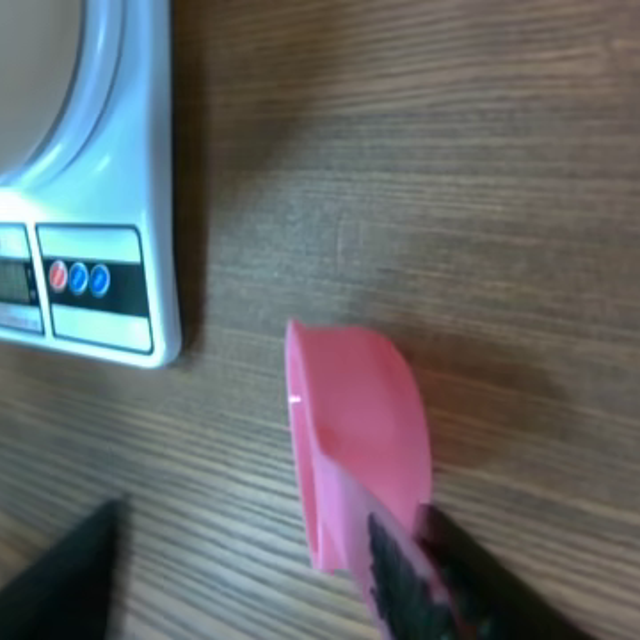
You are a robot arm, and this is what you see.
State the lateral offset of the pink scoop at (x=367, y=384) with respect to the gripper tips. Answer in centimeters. Right by 2.6 centimeters.
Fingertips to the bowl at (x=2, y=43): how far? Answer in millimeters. Roughly 159 millimeters.
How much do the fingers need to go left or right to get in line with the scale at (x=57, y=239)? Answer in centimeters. Left by 9.7 centimeters.
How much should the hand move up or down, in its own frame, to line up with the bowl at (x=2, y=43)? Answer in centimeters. Up by 7.5 centimeters.
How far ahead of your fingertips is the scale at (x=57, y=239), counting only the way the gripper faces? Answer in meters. Roughly 0.177 meters.
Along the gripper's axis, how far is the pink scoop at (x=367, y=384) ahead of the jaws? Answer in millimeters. Roughly 68 millimeters.
